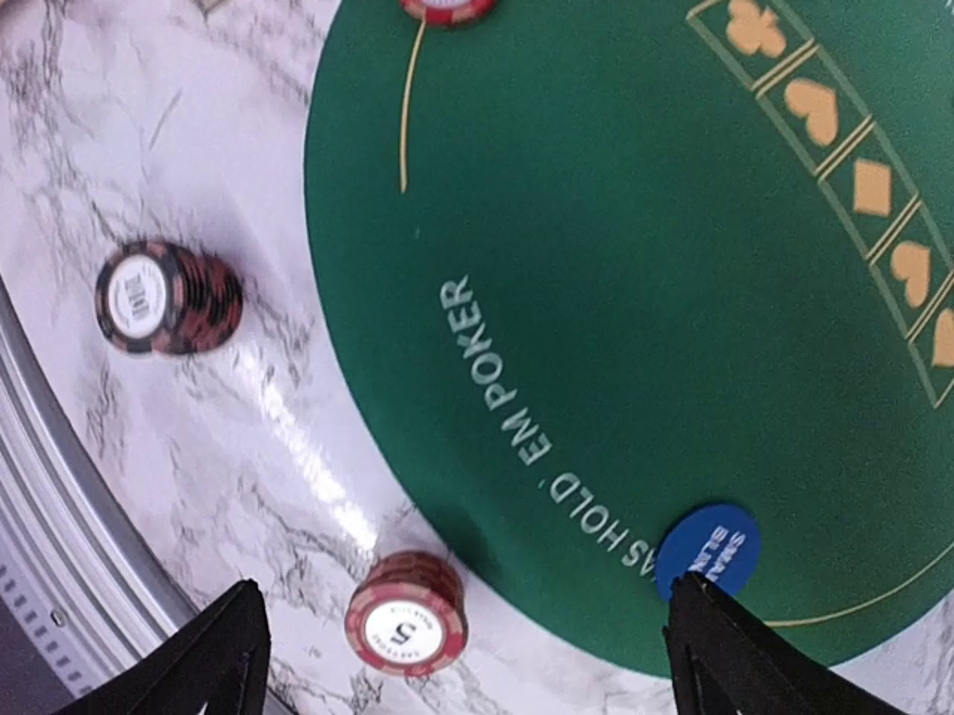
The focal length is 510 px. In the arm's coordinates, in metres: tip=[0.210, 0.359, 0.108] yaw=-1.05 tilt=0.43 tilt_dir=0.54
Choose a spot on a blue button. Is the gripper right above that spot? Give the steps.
Blue button: pixel (717, 542)
Going straight down, the gripper lands at: (470, 489)
Error right in the picture ~ 0.099 m
Error up in the picture ~ -0.028 m
Picture right, in the arm's axes = (cos(yaw), sin(yaw)) = (cos(-1.05), sin(-1.05)) = (0.498, -0.867)
Picture up, in the arm's axes = (-sin(yaw), cos(yaw)) = (0.867, 0.498)
Move = error right * picture right + error up * picture up = 0.099 * (0.498, -0.867) + (-0.028) * (0.867, 0.498) = (0.025, -0.100) m
Goal = tip + move = (0.210, 0.359) + (0.025, -0.100) = (0.235, 0.259) m
Distance to move = sqrt(0.025**2 + (-0.100)**2) = 0.103 m
Lined up (within 0.02 m)? 0.103 >= 0.02, so no
